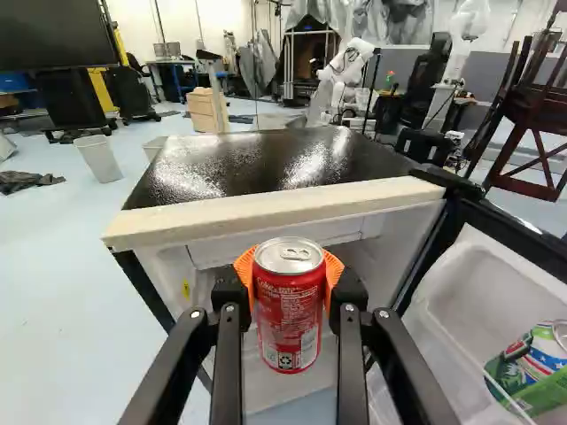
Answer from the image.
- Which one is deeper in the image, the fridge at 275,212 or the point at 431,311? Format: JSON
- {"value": "point at 431,311"}
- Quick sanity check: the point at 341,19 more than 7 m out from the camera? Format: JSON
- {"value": false}
